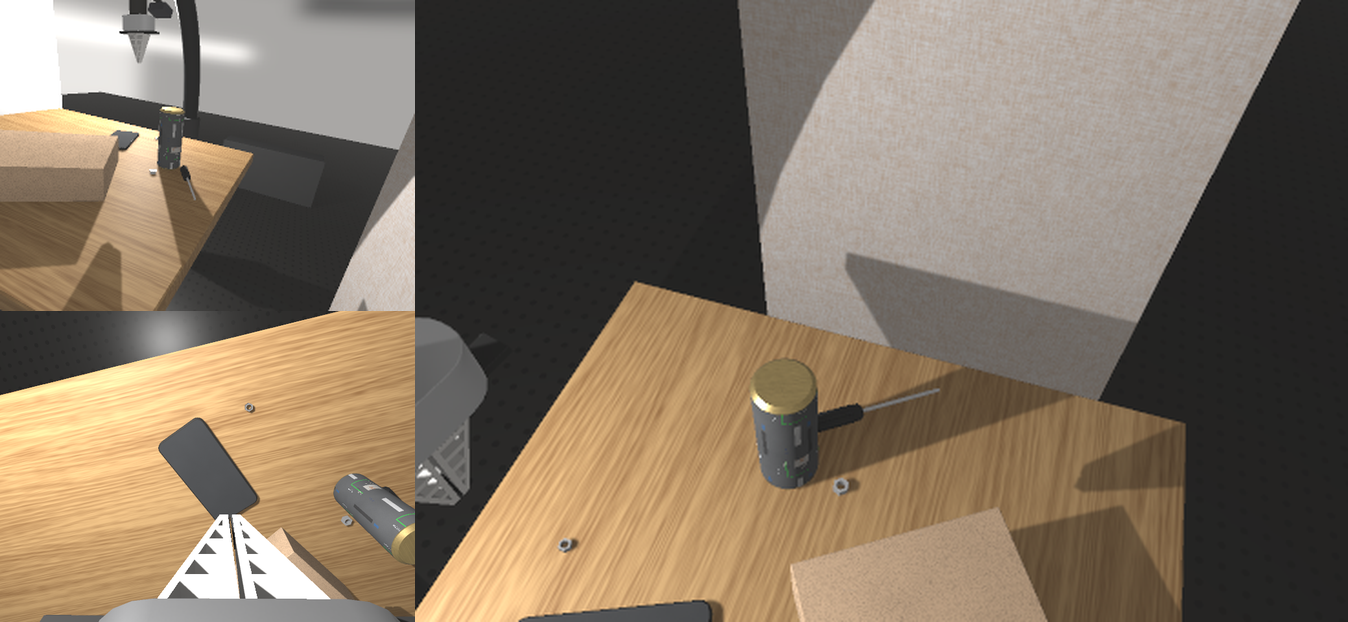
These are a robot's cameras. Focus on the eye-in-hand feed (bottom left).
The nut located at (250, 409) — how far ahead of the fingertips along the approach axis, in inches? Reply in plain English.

Counting only the direction the gripper points, the nut located at (250, 409) is ahead of the jaw tips by 8.3 inches.

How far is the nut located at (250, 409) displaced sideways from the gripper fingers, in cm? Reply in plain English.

The horizontal offset in the image from the tool tip to the nut located at (250, 409) is 4.0 centimeters to the right.

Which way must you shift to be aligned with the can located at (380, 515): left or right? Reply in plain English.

In this image, the can located at (380, 515) sits on the gripper's right.

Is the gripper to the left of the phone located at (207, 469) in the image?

no

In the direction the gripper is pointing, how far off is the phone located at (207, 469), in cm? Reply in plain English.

Looking down the gripper's axis, the fingertips are behind the phone located at (207, 469) by 20.4 centimeters.

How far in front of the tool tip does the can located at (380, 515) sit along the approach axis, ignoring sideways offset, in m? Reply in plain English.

To be level with the can located at (380, 515), the gripper must still advance 0.121 meters.

